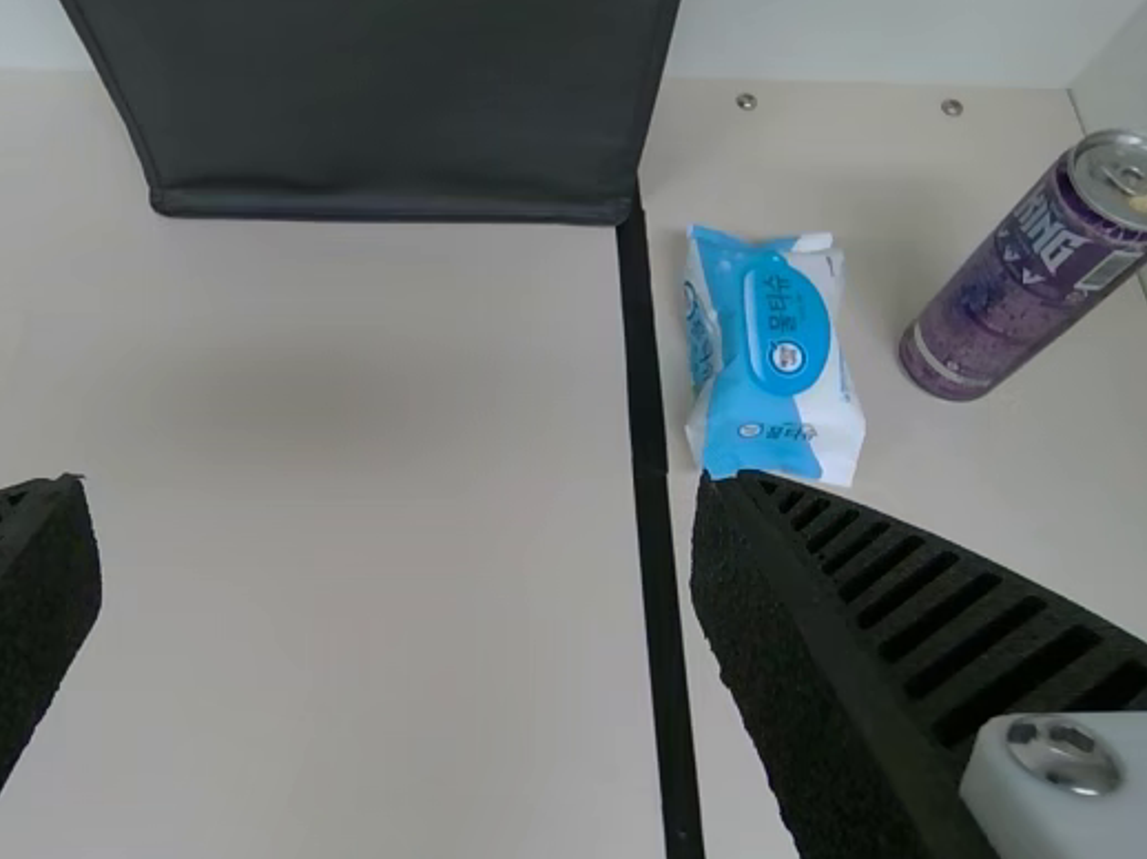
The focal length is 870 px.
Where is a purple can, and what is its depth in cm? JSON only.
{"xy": [1037, 268], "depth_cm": 39.2}
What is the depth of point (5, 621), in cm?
8.9
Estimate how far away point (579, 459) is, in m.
0.476
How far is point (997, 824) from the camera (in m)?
0.060
